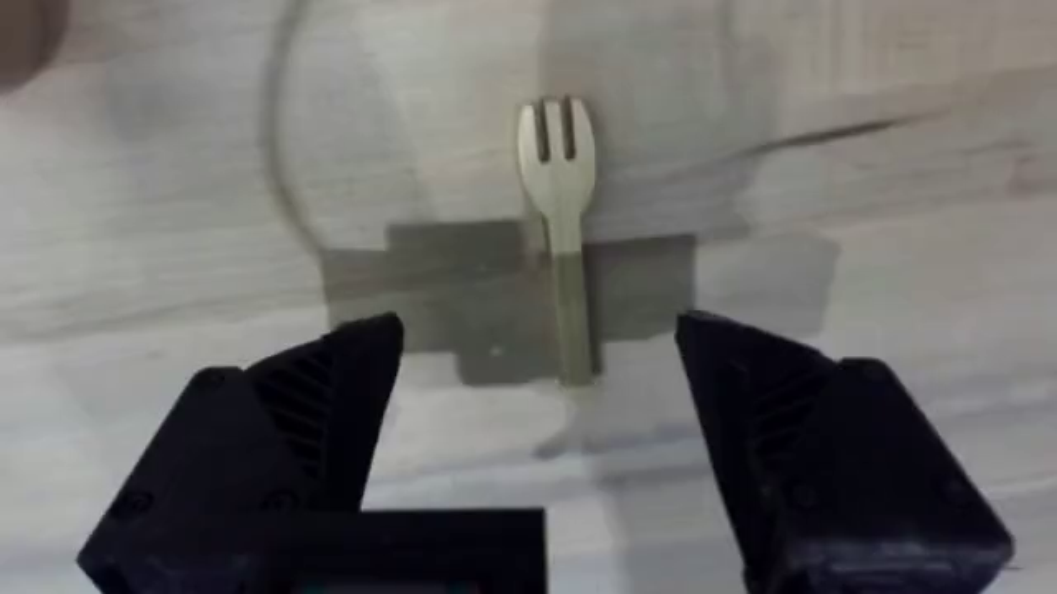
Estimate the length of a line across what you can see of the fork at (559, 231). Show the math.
Real size ≈ 11.0 cm
Edges: (553, 98), (568, 385)
Apparent size = √((568 - 553)² + (385 - 98)²) = 287 px
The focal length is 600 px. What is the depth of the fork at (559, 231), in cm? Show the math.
Depth = focal length · real size / apparent size = 600 · 11.0 / 287 = 23.0 cm
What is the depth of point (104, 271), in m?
0.215
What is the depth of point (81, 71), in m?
0.188
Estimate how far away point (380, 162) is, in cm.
20.4
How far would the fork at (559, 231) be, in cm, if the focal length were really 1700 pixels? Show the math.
Depth = focal length · real size / apparent size = 1700 · 11.0 / 287 = 65.2 cm
